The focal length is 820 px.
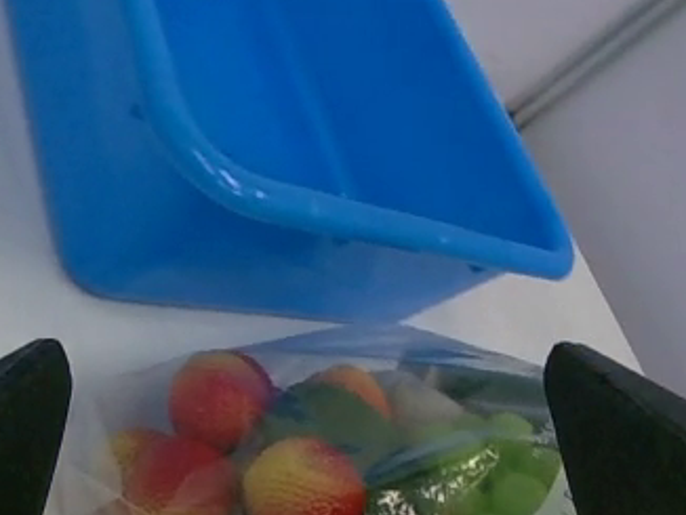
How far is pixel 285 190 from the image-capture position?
309 millimetres

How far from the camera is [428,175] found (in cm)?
56.5

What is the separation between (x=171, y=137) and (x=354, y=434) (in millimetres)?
120

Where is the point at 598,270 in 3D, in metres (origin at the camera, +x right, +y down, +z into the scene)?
(0.297, 0.015, 0.961)

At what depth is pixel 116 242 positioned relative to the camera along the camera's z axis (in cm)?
35.1

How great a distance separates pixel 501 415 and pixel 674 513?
181 millimetres

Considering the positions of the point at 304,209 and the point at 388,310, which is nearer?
the point at 304,209

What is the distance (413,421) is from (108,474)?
0.117m

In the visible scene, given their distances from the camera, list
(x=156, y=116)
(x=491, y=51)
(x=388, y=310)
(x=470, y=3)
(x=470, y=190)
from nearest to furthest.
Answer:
(x=156, y=116) → (x=388, y=310) → (x=470, y=190) → (x=470, y=3) → (x=491, y=51)

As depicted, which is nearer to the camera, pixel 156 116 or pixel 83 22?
pixel 156 116

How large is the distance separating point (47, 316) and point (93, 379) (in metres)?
0.035

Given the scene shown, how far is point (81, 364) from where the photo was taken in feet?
1.168

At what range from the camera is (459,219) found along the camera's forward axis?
0.544 metres

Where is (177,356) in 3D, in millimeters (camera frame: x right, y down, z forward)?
(-81, 48, 400)

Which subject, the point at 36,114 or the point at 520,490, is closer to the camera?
the point at 520,490

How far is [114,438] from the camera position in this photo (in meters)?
0.315

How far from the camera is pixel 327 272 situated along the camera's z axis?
0.410m

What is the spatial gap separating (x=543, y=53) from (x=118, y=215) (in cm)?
74.9

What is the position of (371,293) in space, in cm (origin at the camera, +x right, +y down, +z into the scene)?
(1.6, 2.0, 45.8)

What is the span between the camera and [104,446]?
12.53 inches

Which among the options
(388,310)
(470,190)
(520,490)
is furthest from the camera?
(470,190)

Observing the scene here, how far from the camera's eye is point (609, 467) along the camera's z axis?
0.123m

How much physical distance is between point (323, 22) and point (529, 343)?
0.311m
